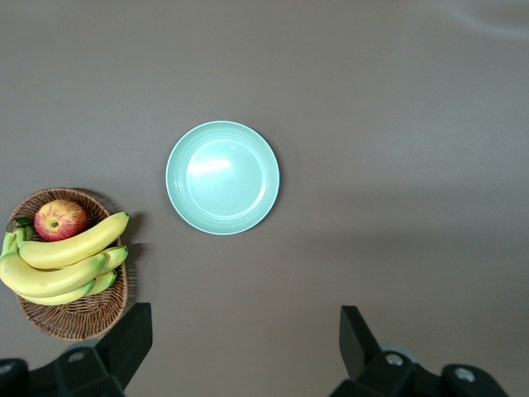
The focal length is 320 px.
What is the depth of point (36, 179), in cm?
58.3
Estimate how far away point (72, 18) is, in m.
0.557
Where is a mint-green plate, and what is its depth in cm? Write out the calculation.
Position in the image: (223, 169)
Edges: (222, 121), (222, 234)
Size in pixels = 234 - 121 = 113 px
Physical size ≈ 19.9 cm
Distance from the camera = focal length × physical size / size in pixels = 320 × 19.9 / 113 = 56.4 cm
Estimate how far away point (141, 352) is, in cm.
13.9
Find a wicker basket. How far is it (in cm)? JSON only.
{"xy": [85, 318], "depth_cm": 59.4}
